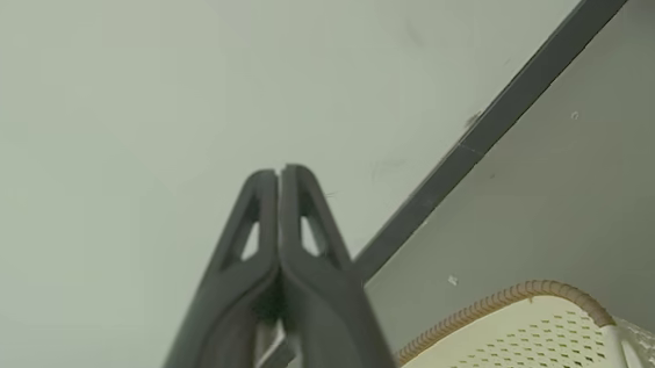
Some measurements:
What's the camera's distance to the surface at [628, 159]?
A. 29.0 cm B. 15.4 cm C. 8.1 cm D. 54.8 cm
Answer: D. 54.8 cm
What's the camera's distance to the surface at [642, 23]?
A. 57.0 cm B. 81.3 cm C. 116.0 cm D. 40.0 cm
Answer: A. 57.0 cm
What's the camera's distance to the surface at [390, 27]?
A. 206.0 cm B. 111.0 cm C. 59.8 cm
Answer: C. 59.8 cm
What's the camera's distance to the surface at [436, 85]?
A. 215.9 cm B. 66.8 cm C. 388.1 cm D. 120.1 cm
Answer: B. 66.8 cm
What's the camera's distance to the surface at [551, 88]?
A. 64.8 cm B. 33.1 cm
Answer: A. 64.8 cm
